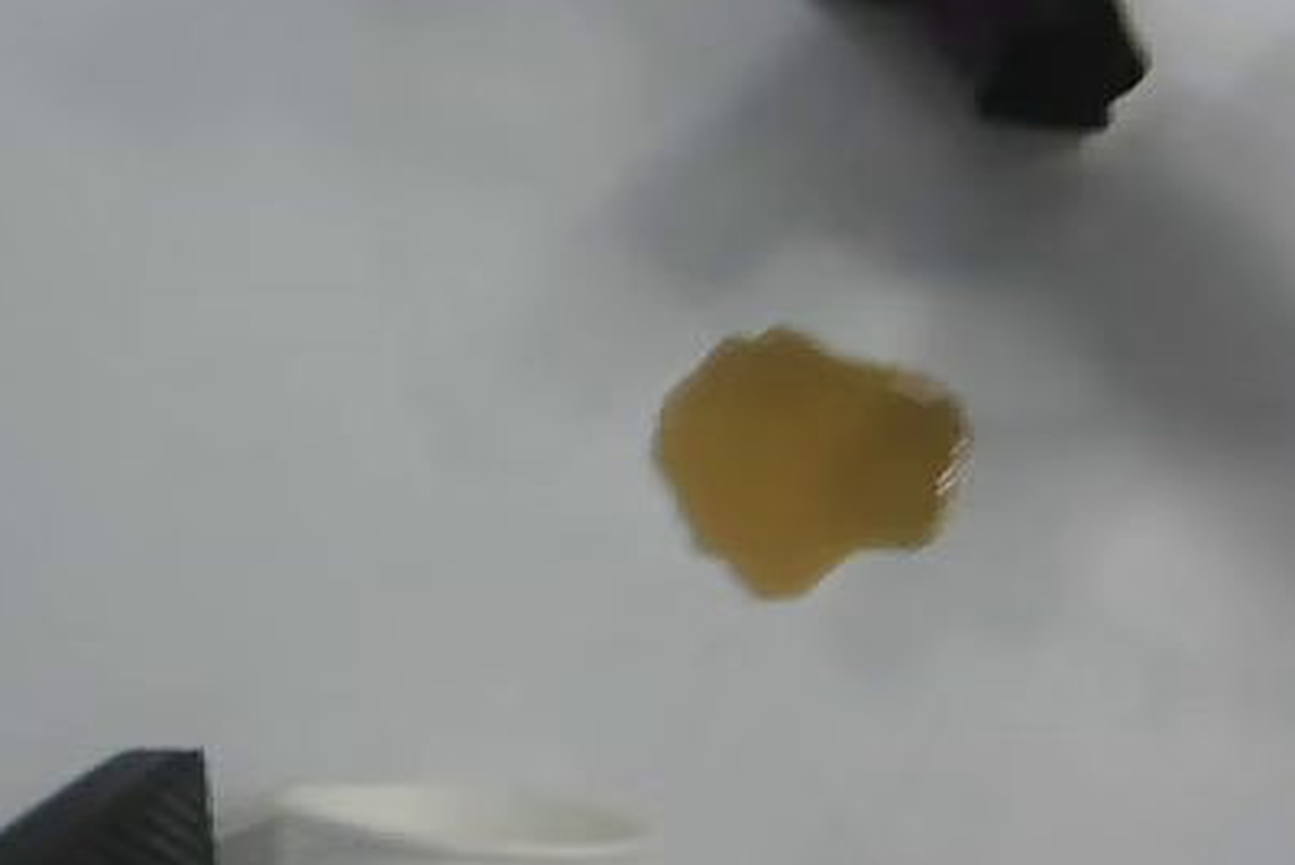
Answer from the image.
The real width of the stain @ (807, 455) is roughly 74 mm.
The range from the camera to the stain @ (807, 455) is 412 mm.
